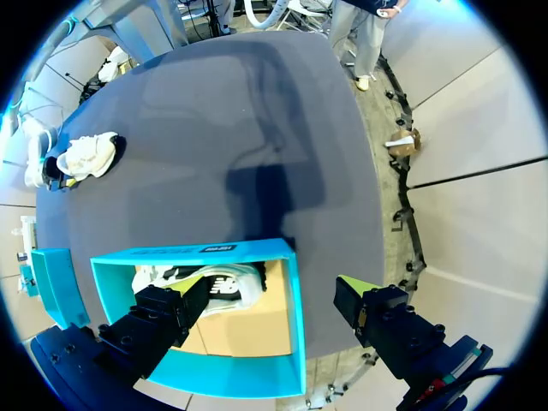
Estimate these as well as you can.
Of the two, the surface at (x=384, y=139) and the table at (x=197, y=128), the farther is the surface at (x=384, y=139).
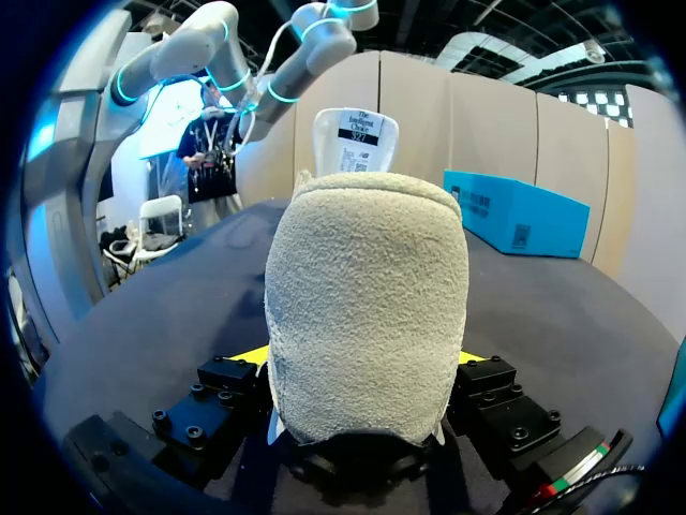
Of the two, the tongue at (x=355, y=138) and the surface at (x=358, y=293), the farther is the tongue at (x=355, y=138).
